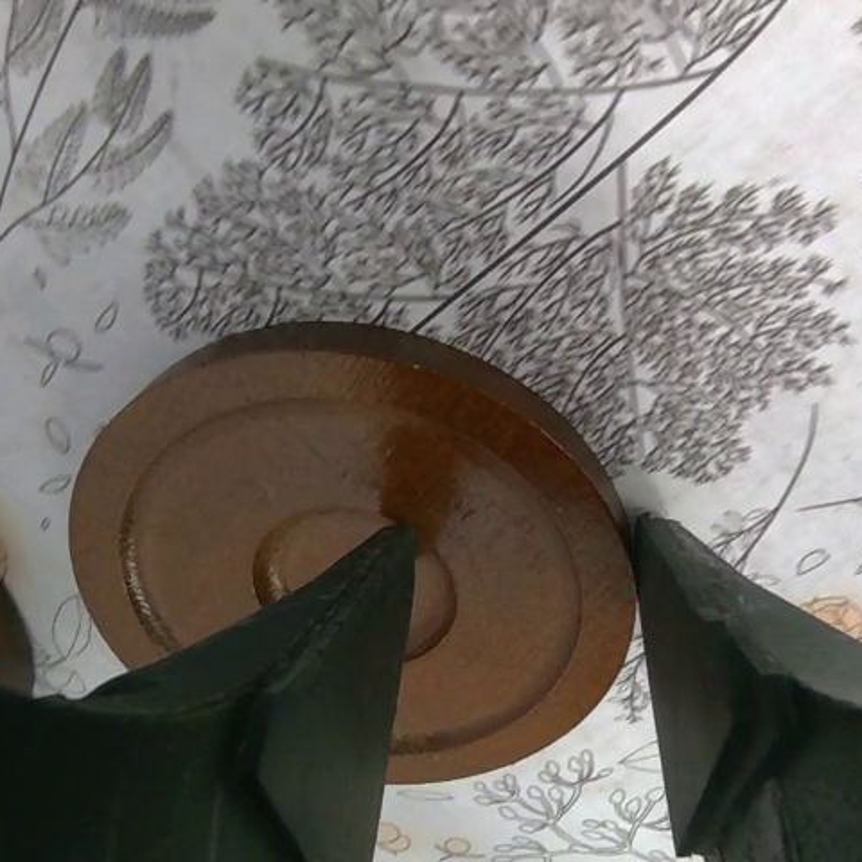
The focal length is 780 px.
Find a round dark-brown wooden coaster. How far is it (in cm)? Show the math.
Pixel: (325, 430)
Edges: (108, 425), (621, 654)
Size in pixels = √((621 - 108)² + (654 - 425)²) = 562 px
True size ≈ 10.4 cm
Distance from the camera = focal length × true size / size in pixels = 780 × 10.4 / 562 = 14.4 cm
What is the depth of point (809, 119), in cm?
11.2
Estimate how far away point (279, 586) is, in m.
0.152
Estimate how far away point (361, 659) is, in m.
0.096
